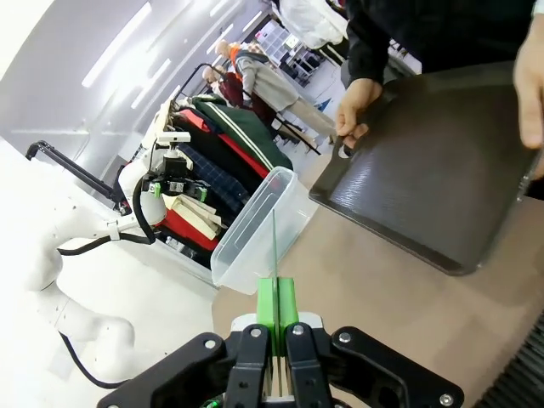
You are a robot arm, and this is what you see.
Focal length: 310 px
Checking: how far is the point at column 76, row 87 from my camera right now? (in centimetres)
259.6 cm
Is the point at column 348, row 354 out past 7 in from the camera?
Nope
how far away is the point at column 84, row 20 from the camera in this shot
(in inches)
75.5 in
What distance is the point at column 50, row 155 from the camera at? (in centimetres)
178.3 cm
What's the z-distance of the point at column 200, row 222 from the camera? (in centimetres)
198.1 cm
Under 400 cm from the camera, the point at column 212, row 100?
Yep
